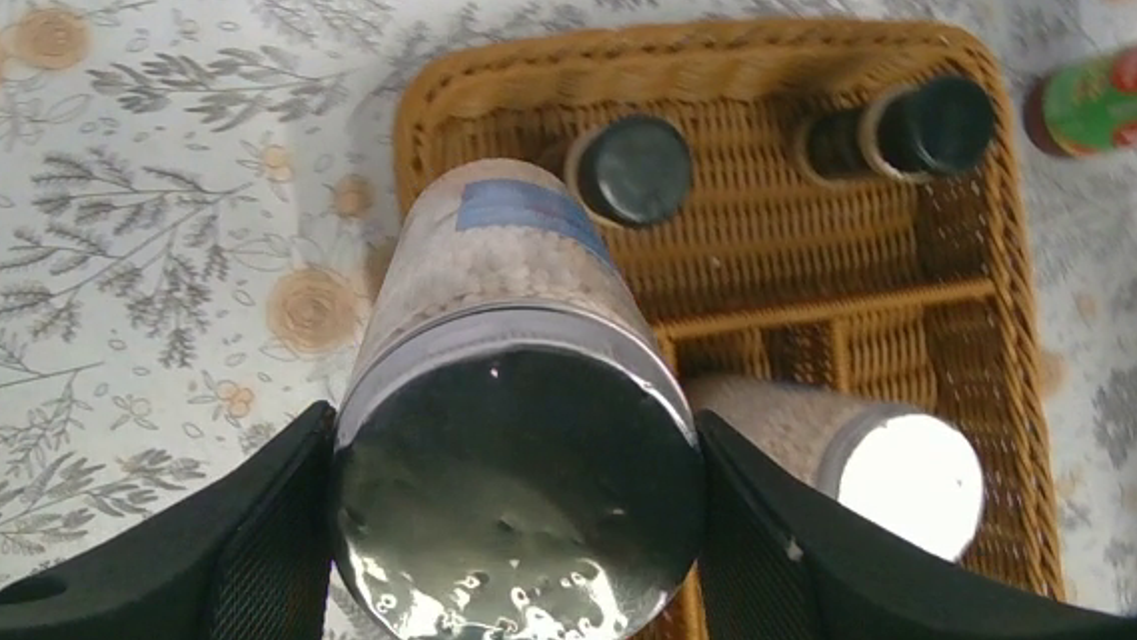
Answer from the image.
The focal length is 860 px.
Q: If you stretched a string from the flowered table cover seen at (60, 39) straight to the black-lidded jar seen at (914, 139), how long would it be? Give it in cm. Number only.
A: 35.8
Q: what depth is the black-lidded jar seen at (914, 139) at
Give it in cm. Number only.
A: 33.6
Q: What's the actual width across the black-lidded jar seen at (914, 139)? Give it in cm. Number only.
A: 3.6
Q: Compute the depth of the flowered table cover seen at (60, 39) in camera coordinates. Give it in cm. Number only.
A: 36.8
